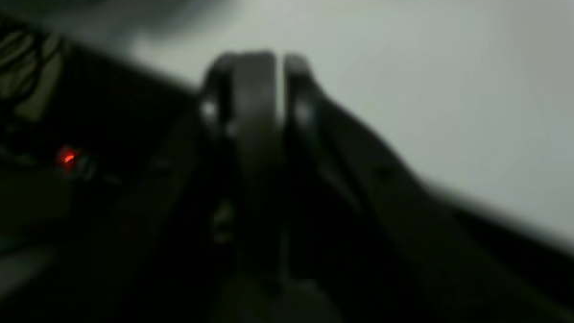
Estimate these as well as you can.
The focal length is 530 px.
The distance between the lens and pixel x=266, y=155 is 97 millimeters.
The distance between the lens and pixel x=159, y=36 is 130 millimeters.
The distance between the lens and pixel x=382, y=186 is 80 millimeters.
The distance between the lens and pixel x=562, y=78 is 132 millimeters.
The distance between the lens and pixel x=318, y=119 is 96 millimeters.
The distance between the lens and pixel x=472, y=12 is 131 millimeters.
